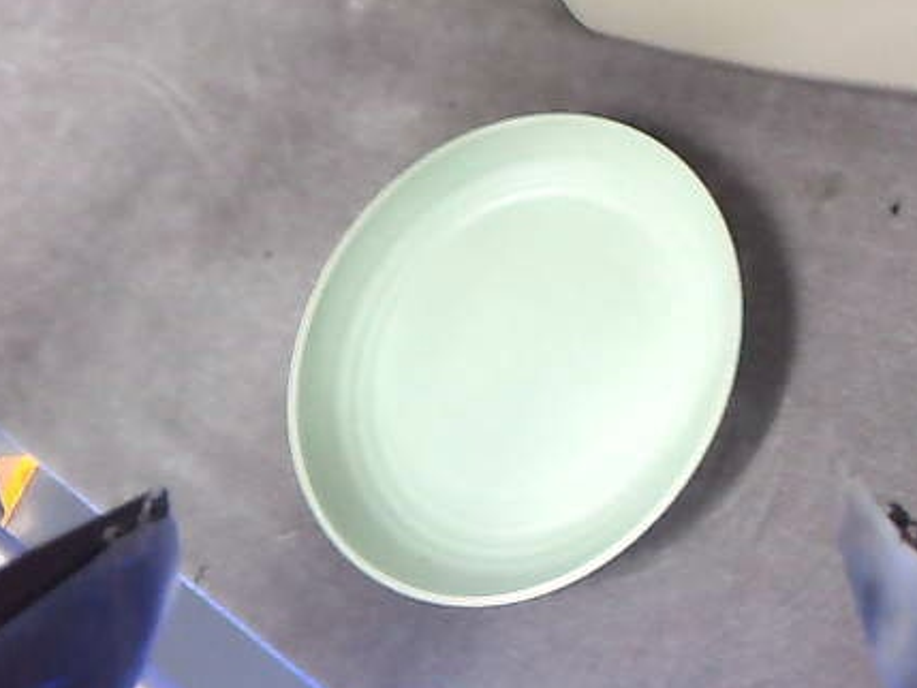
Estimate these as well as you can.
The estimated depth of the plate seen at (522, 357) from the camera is 15.1 inches.
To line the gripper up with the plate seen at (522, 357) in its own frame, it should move 0.1 inches to the right and 3.0 inches down.
